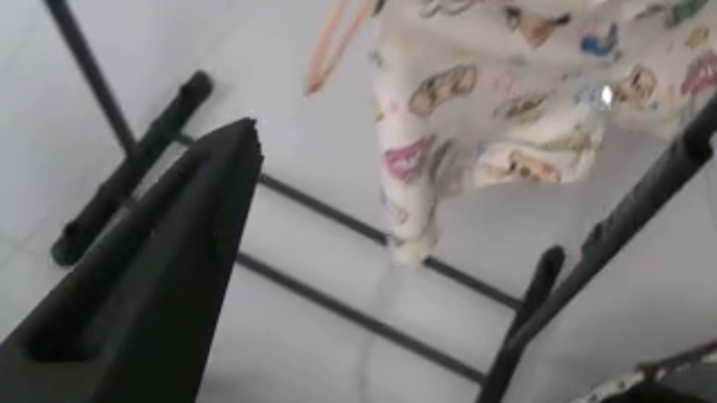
**Question:** Give the depth of point 183,127 relative to the camera. (in meters) Just the number.
**Answer:** 1.358

**Question:** What's the depth of point 515,25 in this frame in meters? Just the number.
**Answer:** 0.437

**Question:** Find the real distance, not the image one, between point 278,395 and point 303,401. (in meters) Just the number.
**Answer:** 0.040

**Question:** Find which of point 420,118 and point 278,395 lies farther from the camera.
**Answer:** point 278,395

**Question:** What's the depth to point 116,39 in meters? Just the number.
**Answer:** 1.436

